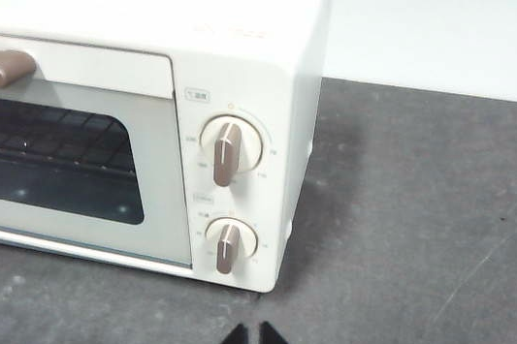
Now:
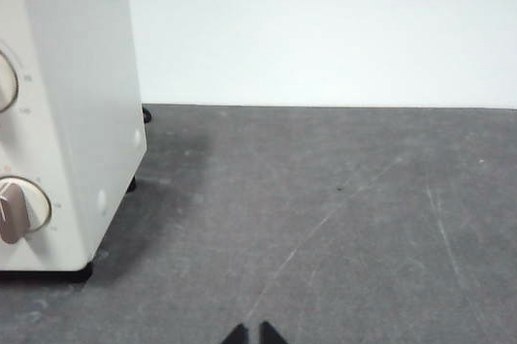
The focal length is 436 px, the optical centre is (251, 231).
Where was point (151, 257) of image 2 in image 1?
[315, 274]
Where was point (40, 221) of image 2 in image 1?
[246, 254]
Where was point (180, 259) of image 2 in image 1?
[342, 281]
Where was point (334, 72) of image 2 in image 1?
[509, 63]
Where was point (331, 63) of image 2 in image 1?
[508, 53]
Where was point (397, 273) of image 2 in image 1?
out of view
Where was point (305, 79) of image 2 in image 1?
[473, 67]
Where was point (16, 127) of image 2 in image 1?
[250, 185]
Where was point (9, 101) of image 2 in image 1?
[251, 167]
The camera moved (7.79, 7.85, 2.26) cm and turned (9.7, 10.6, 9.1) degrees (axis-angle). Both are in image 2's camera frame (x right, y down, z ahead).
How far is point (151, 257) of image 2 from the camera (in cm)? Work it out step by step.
Match in image 1: (315, 274)
Lens distortion: small
Without the rotation = (315, 274) rotated by (-9.7, -10.6, -9.1) degrees = (247, 345)
Parallax in x = 247 - 151 = 96 px
Pixels from centre = 247 - 251 = -4 px
Depth = (focal length · move right - pixels from centre · move ahead) / parallax = (436 · 7.79 - (-4) · 2.26) / 96 = (3396.44 - (-9.04)) / 96 = 3405.48 / 96 = 35.5 cm
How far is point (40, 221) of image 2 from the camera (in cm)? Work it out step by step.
Match in image 1: (246, 254)
Lens distortion: small
Without the rotation = (246, 254) rotated by (-9.7, -10.6, -9.1) degrees = (173, 338)
Parallax in x = 173 - 40 = 133 px
Pixels from centre = 173 - 251 = -78 px
Depth = (focal length · move right - pixels from centre · move ahead) / parallax = (436 · 7.79 - (-78) · 2.26) / 133 = (3396.44 - (-176.28)) / 133 = 3572.72 / 133 = 26.9 cm
